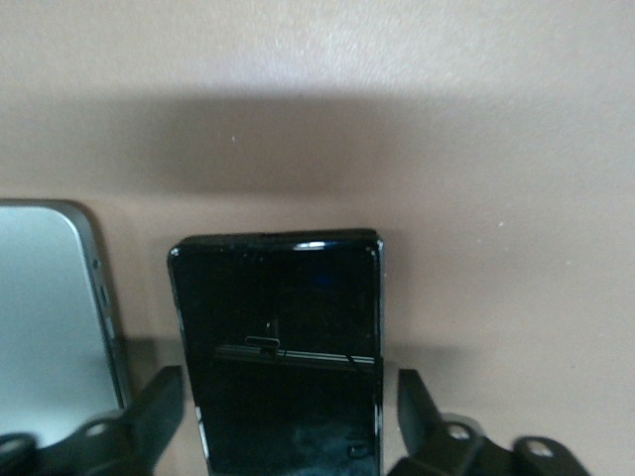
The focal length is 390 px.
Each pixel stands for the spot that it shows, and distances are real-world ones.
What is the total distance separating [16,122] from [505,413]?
20.6 cm

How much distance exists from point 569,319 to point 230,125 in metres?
0.14

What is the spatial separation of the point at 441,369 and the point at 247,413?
0.248 ft

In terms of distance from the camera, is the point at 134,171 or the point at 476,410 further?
the point at 476,410

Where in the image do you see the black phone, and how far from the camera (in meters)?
[279,337], 0.131 meters

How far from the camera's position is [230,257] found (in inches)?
4.80

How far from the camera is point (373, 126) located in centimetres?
11.8

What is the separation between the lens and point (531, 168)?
12.1 centimetres

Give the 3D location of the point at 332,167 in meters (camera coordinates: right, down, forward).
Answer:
(0.004, -0.023, 0.123)

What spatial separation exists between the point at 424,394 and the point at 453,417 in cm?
3.1

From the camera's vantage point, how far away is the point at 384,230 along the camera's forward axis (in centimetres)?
13.0

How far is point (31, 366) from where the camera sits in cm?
14.1

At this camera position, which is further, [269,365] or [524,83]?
[269,365]

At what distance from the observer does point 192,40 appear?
0.366 feet

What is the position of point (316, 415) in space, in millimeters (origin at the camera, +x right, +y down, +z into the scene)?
(-1, 65, 141)

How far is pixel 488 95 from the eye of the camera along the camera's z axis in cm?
11.4

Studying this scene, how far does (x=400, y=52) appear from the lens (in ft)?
0.36
